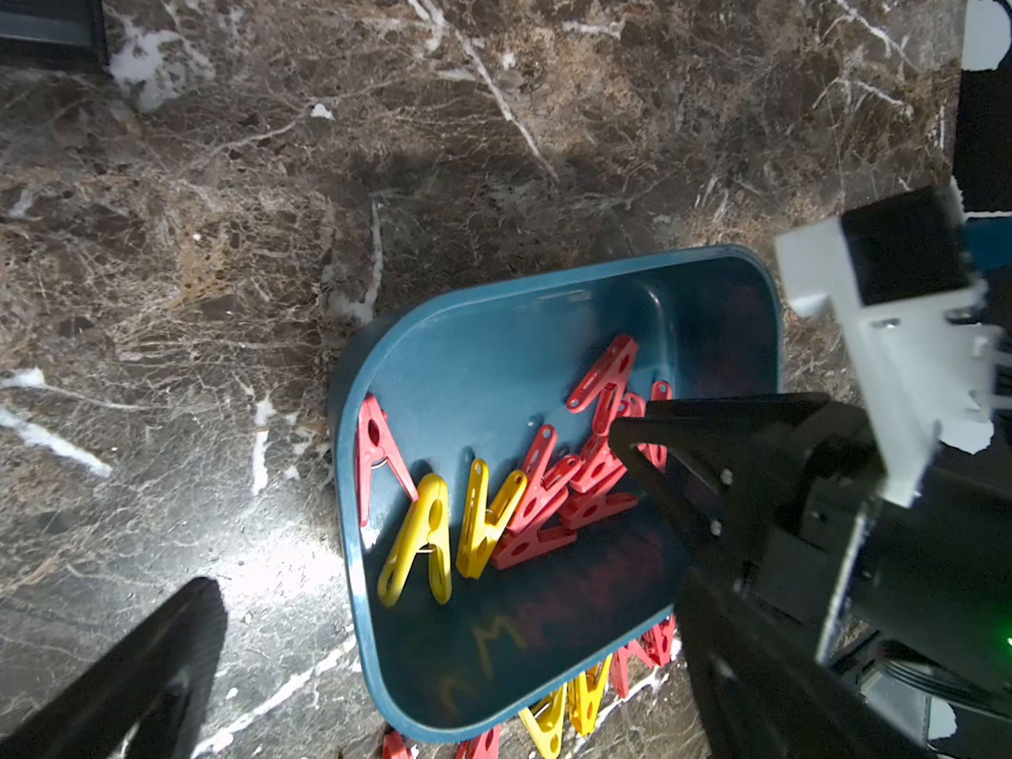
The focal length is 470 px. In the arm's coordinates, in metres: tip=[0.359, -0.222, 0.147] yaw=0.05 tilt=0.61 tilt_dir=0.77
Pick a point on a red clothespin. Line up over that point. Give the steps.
Red clothespin: at (375, 447)
Where the gripper would land: (355, 485)
Offset right in the picture ~ 0.025 m
Offset up in the picture ~ -0.007 m (as if seen from straight overhead; perspective puts the point's pixel above the landing spot)
Picture right, in the arm's axes = (cos(yaw), sin(yaw)) = (cos(0.05), sin(0.05)) = (0.999, 0.050)
Picture up, in the arm's axes = (-sin(yaw), cos(yaw)) = (-0.050, 0.999)
Move = offset right * picture right + offset up * picture up = 0.025 * (0.999, 0.050) + (-0.007) * (-0.050, 0.999) = (0.025, -0.006) m
New position = tip + move = (0.359, -0.222) + (0.025, -0.006) = (0.384, -0.228) m
Distance to move = sqrt(0.025**2 + (-0.006)**2) = 0.026 m
Lined up already (within 0.02 m)? 0.026 >= 0.02, so no
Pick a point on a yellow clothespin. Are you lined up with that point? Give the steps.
Yellow clothespin: at (426, 519)
Where the gripper would land: (355, 485)
Offset right in the picture ~ 0.049 m
Offset up in the picture ~ -0.043 m
Picture right, in the arm's axes = (cos(yaw), sin(yaw)) = (cos(0.05), sin(0.05)) = (0.999, 0.050)
Picture up, in the arm's axes = (-sin(yaw), cos(yaw)) = (-0.050, 0.999)
Move = offset right * picture right + offset up * picture up = 0.049 * (0.999, 0.050) + (-0.043) * (-0.050, 0.999) = (0.051, -0.041) m
New position = tip + move = (0.359, -0.222) + (0.051, -0.041) = (0.410, -0.263) m
Distance to move = sqrt(0.051**2 + (-0.041)**2) = 0.065 m
Lined up (within 0.02 m)? 0.065 >= 0.02, so no
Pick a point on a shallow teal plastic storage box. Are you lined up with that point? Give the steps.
Shallow teal plastic storage box: at (472, 365)
Where the gripper would land: (355, 485)
Offset right in the picture ~ 0.081 m
Offset up in the picture ~ 0.021 m
Picture right, in the arm's axes = (cos(yaw), sin(yaw)) = (cos(0.05), sin(0.05)) = (0.999, 0.050)
Picture up, in the arm's axes = (-sin(yaw), cos(yaw)) = (-0.050, 0.999)
Move = offset right * picture right + offset up * picture up = 0.081 * (0.999, 0.050) + 0.021 * (-0.050, 0.999) = (0.080, 0.025) m
New position = tip + move = (0.359, -0.222) + (0.080, 0.025) = (0.439, -0.197) m
Distance to move = sqrt(0.080**2 + 0.025**2) = 0.084 m
Lined up (within 0.02 m)? 0.084 >= 0.02, so no
